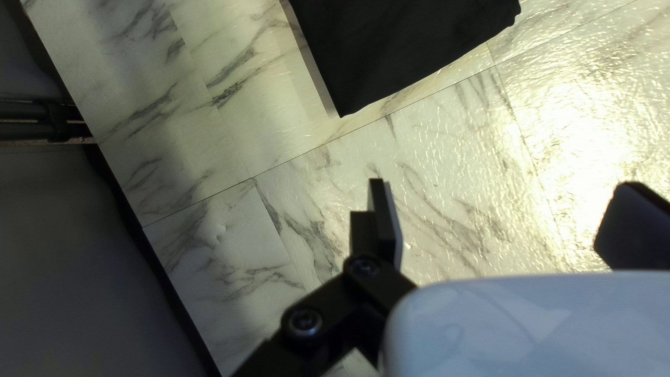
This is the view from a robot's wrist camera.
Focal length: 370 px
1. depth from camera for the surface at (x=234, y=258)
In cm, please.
47.6
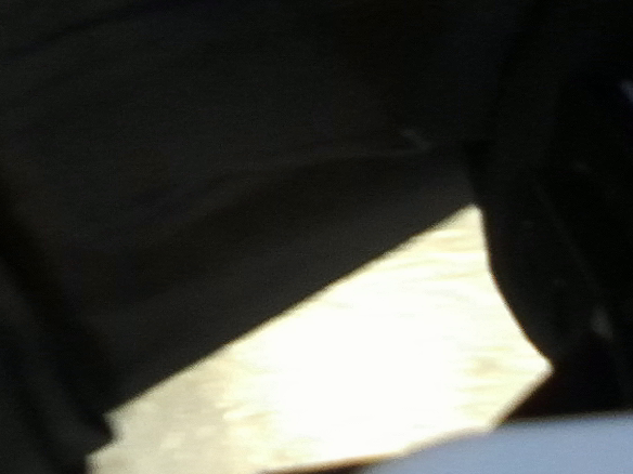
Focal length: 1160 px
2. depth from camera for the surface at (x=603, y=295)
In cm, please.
12.7
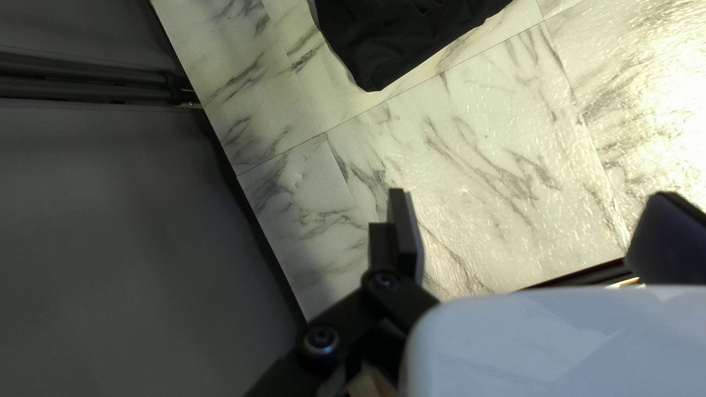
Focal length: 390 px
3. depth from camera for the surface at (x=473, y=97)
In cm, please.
51.1
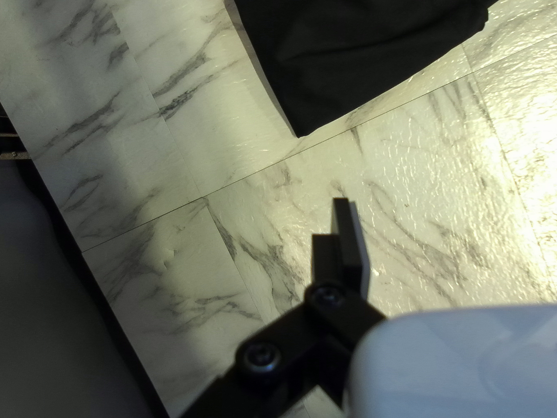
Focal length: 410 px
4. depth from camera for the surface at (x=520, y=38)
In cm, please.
40.8
